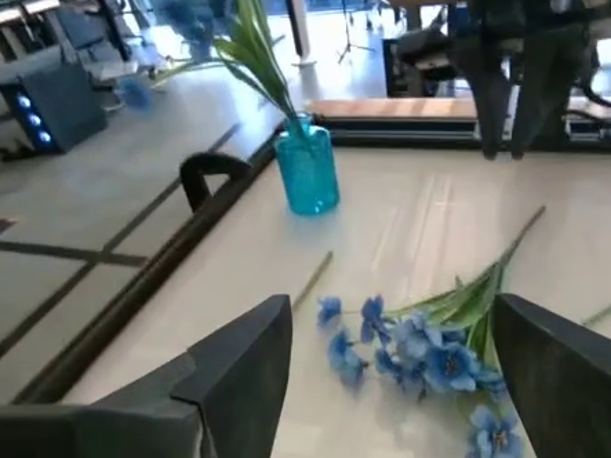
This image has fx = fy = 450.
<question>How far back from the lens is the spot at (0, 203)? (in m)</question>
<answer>2.86</answer>
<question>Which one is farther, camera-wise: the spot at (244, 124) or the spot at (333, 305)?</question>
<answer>spot at (244, 124)</answer>
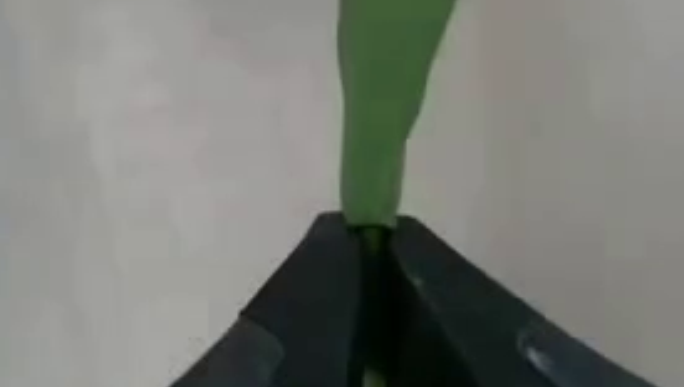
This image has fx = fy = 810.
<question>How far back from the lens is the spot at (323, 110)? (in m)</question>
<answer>0.20</answer>
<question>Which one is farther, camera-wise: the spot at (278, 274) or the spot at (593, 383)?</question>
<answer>spot at (278, 274)</answer>
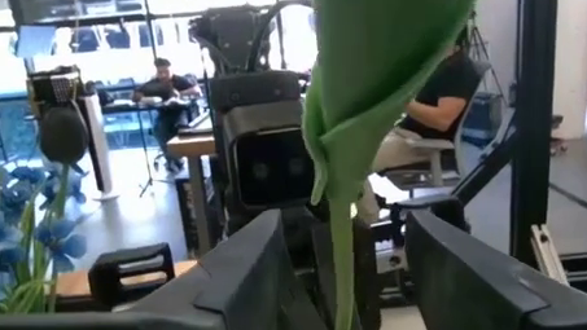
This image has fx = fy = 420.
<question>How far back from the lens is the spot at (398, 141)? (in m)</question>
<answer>2.21</answer>
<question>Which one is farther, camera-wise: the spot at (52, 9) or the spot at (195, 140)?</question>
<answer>spot at (52, 9)</answer>
